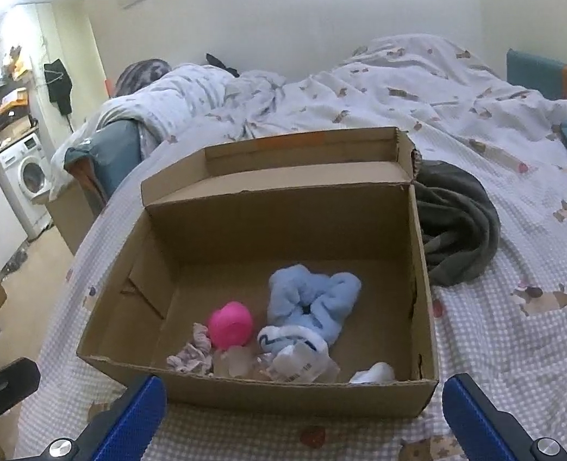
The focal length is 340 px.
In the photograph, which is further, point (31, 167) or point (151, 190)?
point (31, 167)

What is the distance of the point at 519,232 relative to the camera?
357 mm

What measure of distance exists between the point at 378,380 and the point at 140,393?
199 millimetres

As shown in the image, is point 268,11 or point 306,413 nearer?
point 306,413

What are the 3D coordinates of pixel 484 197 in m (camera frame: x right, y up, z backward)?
(0.240, 0.048, -0.351)

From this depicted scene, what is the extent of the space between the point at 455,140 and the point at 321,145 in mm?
345

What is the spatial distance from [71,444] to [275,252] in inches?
12.64

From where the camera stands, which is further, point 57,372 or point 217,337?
point 57,372

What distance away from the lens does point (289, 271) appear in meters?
0.30

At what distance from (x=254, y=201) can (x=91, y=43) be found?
3.94 meters

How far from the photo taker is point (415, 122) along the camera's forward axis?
74.9 cm

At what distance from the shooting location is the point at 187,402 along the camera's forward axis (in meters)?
0.27

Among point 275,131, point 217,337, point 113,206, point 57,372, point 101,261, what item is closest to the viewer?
point 217,337

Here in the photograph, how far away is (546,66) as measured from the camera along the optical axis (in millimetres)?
896

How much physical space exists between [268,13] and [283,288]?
1622 millimetres

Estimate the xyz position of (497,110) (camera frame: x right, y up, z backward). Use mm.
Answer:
(533, 331, -695)

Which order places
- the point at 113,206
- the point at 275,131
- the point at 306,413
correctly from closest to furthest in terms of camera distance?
the point at 306,413
the point at 113,206
the point at 275,131

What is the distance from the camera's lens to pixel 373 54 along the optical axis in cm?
119.4

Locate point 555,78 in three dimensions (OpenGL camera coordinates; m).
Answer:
(1.000, 0.641, -0.861)

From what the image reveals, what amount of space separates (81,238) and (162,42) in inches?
45.56

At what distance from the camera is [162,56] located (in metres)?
1.53

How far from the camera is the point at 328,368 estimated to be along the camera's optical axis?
23.8cm

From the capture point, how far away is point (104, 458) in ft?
0.20
